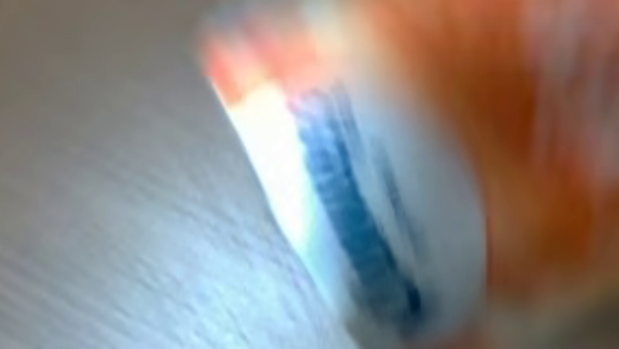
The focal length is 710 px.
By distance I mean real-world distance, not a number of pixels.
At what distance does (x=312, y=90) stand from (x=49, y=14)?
0.06 metres

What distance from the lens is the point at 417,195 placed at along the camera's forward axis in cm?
9.4

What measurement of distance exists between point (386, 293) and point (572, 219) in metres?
0.03

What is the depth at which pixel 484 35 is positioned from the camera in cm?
9.6

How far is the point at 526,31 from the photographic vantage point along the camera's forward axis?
0.10m

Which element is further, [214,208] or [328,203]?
[214,208]

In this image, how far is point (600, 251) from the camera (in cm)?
9.9

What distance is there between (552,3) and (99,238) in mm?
89

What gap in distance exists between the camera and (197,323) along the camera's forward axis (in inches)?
5.22

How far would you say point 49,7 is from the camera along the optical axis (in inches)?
4.93

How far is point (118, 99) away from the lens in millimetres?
126

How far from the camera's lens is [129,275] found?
13.3cm

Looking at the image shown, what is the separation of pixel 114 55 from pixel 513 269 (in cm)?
7.6

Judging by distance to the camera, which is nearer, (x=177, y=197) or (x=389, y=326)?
(x=389, y=326)

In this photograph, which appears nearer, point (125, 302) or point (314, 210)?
point (314, 210)

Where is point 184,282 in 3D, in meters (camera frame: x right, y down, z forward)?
(-0.023, 0.020, 0.131)

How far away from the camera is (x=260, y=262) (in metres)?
0.13

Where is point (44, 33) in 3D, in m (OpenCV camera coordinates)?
(-0.047, -0.025, 0.126)

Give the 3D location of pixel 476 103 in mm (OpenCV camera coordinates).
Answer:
(22, -9, 95)

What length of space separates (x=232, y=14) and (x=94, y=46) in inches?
1.02
